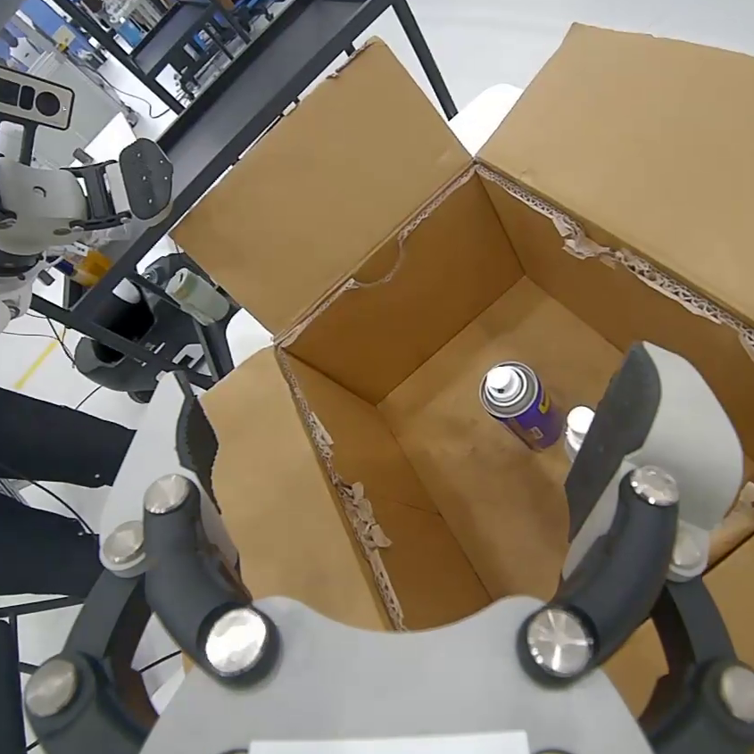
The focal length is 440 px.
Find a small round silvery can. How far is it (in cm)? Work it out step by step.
Pixel: (512, 393)
Opposite edges: (504, 424), (541, 387)
Span in the image = √((541 − 504)² + (424 − 387)²) = 52 px
Actual span ≈ 3.8 cm
Depth = focal length × actual span ÷ span in the image = 440 × 3.8 ÷ 52 = 32.2 cm
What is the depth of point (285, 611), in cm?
6.1
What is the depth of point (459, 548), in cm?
36.5
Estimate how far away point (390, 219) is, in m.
0.367
